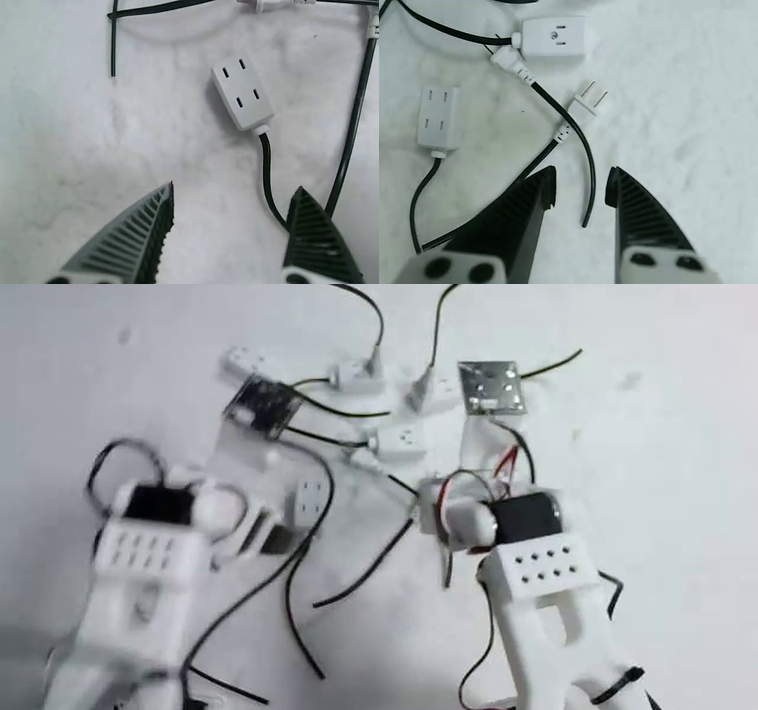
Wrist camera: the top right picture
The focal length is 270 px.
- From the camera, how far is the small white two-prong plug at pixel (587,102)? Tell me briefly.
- Roughly 20.0 centimeters.
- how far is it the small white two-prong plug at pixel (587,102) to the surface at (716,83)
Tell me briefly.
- Somewhere around 9.8 centimeters.
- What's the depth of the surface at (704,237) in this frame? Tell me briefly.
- The surface at (704,237) sits about 20.0 centimeters away.
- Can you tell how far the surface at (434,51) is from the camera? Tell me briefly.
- Roughly 23.3 centimeters from the viewpoint.
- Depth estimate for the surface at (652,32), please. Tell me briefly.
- About 20.9 centimeters.
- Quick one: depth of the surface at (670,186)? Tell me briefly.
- Depth: 20.4 centimeters.
